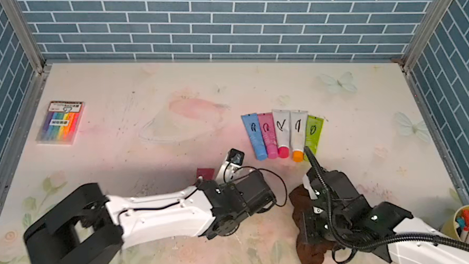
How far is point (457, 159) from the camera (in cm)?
105.0
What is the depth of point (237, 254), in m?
0.86
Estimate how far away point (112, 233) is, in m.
0.46
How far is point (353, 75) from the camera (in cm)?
122.4
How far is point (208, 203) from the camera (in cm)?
60.5
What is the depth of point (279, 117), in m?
1.08
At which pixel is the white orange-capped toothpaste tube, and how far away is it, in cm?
(298, 119), 107.4 cm
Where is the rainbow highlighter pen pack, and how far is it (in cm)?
(60, 124), 106.3 cm
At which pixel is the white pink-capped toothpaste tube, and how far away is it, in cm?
(281, 118), 108.3 cm
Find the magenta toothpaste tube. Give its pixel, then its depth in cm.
(266, 119), 108.7 cm
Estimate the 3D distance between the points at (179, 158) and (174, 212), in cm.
47.0
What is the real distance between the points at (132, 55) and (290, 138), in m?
0.57
